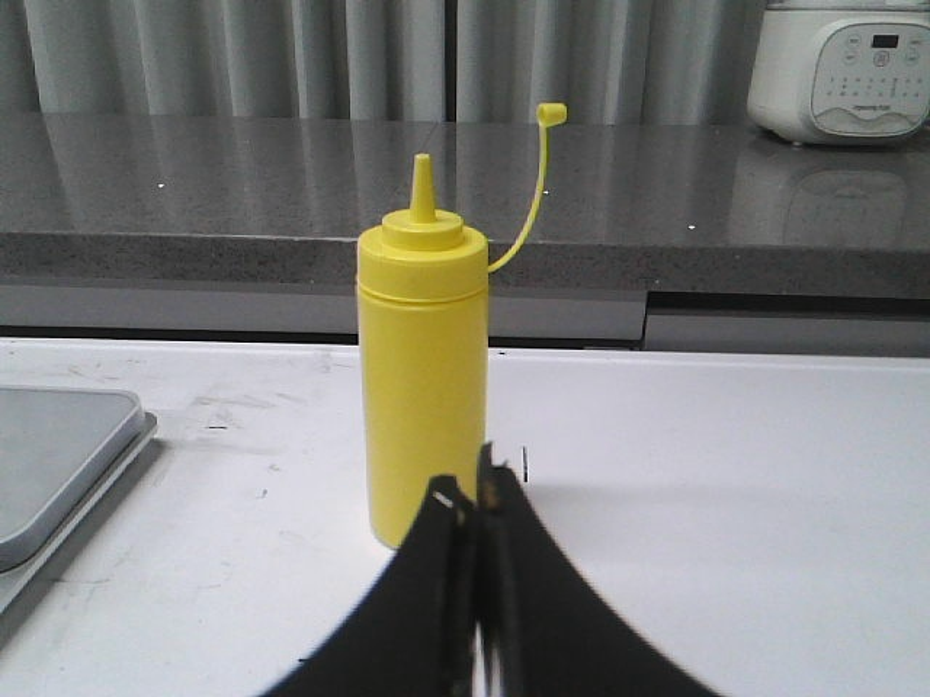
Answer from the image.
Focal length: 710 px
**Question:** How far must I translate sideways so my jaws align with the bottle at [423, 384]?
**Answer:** For the bottle at [423, 384]: 0.022 m to the left.

